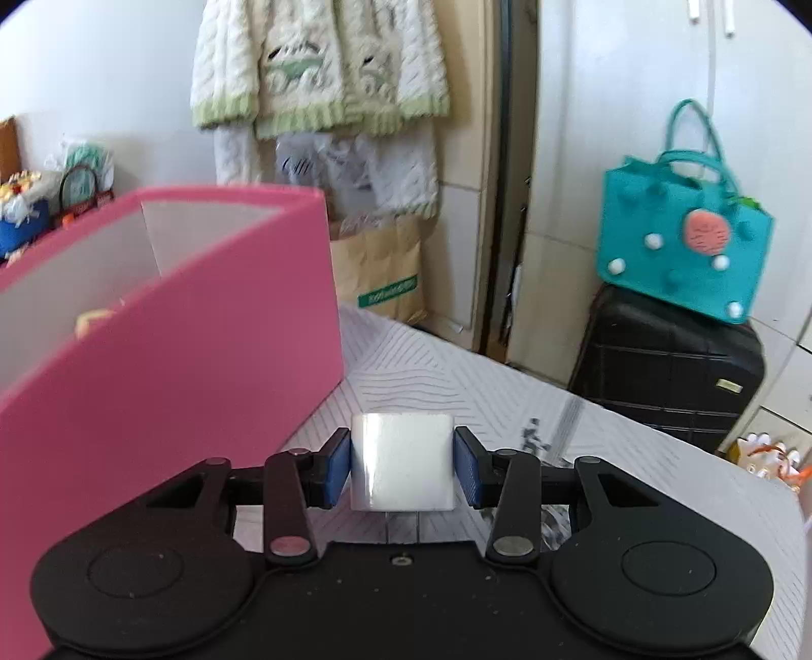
(1) Tell me: the pink box or the black suitcase, which is nearer the camera? Reply in plain English.
Solution: Comparing the pink box and the black suitcase, the smaller distance from the camera belongs to the pink box.
(2) Tell me: the white cube or the teal bag, which is nearer the camera? Reply in plain English.
Solution: Comparing the white cube and the teal bag, the smaller distance from the camera belongs to the white cube.
(3) Please determine how far apart the teal bag at (x=684, y=238) and the pink box at (x=203, y=329) are. (Unit: inches) Reply in plain English.
Solution: The segment joining the teal bag and the pink box has a length of 23.8 inches.
